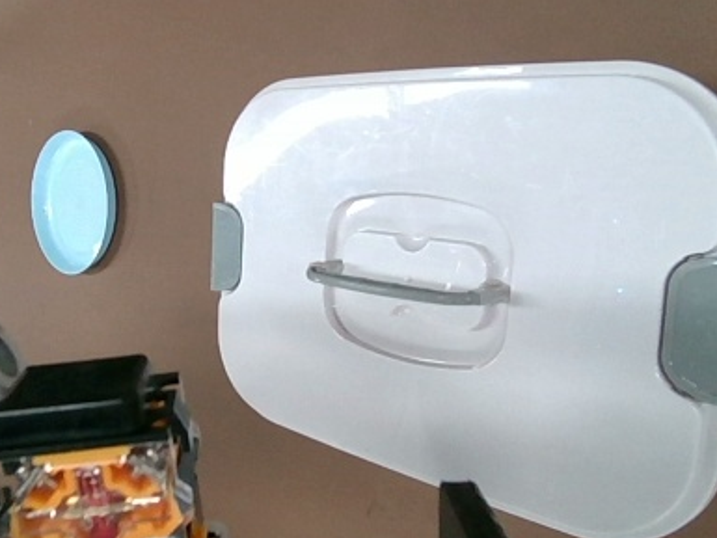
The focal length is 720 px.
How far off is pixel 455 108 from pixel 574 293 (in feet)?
0.382

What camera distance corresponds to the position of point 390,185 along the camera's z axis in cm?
43.0

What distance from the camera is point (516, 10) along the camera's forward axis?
0.535 metres

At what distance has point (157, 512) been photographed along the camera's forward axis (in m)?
0.146

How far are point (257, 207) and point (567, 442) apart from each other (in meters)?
0.242

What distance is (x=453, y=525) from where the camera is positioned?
141 mm

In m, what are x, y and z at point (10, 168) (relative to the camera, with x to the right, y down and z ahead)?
(-0.514, -0.148, 1.006)

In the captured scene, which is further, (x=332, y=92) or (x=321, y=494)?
(x=321, y=494)

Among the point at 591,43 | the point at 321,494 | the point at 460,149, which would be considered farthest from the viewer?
the point at 321,494

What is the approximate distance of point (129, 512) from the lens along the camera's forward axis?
14.6cm

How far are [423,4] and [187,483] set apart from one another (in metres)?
0.510

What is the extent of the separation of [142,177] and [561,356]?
1.906 ft

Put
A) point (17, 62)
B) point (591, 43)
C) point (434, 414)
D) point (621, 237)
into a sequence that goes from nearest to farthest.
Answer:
1. point (621, 237)
2. point (434, 414)
3. point (591, 43)
4. point (17, 62)

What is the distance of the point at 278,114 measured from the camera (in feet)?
1.552

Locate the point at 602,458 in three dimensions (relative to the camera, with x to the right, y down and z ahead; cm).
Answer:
(11.8, 9.3, 37.4)

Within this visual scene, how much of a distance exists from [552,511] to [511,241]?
0.466 ft

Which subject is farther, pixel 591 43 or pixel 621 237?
pixel 591 43

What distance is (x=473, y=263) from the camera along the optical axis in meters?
0.404

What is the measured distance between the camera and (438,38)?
1.888 ft

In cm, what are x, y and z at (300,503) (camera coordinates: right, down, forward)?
(-5.8, 22.7, 70.8)

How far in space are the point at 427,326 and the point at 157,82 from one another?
1.678 feet

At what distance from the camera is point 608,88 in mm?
352

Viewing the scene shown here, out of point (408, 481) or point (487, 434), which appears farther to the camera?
point (408, 481)
